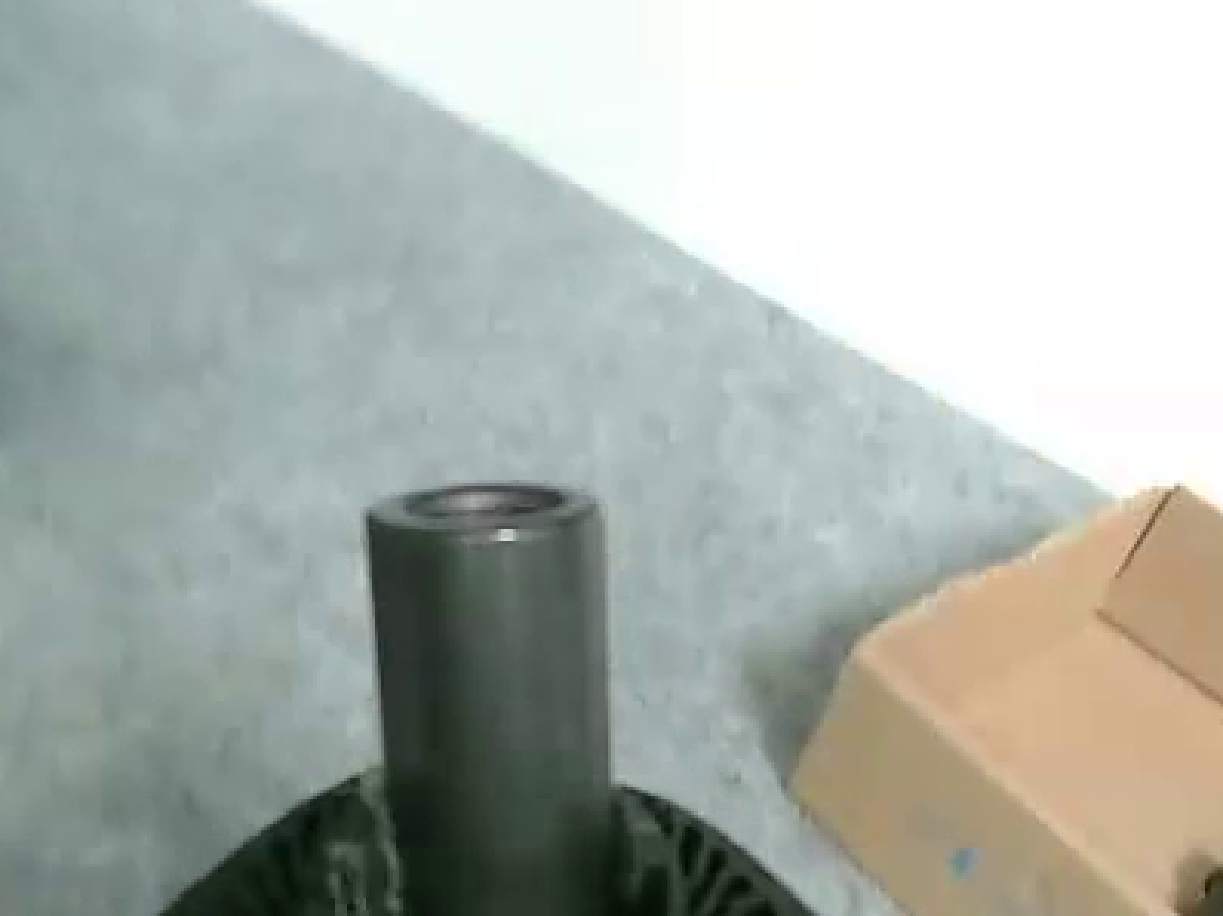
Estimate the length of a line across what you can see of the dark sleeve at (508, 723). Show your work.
Actual span ≈ 2.0 cm
Edges: (381, 732), (611, 717)
Span in the image = √((611 − 381)² + (732 − 717)²) = 230 px
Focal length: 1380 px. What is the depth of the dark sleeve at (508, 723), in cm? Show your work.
Depth = focal length × actual span ÷ span in the image = 1380 × 2.0 ÷ 230 = 12.0 cm
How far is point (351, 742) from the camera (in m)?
0.322
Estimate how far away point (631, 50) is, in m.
0.542
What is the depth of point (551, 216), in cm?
55.6
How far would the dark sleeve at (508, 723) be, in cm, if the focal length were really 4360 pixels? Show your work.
Depth = focal length × actual span ÷ span in the image = 4360 × 2.0 ÷ 230 = 37.9 cm
